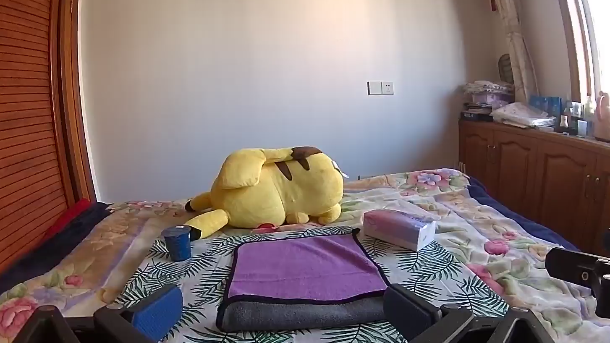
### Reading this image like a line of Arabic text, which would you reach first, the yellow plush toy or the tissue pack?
The tissue pack.

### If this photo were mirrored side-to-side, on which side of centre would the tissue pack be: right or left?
Left.

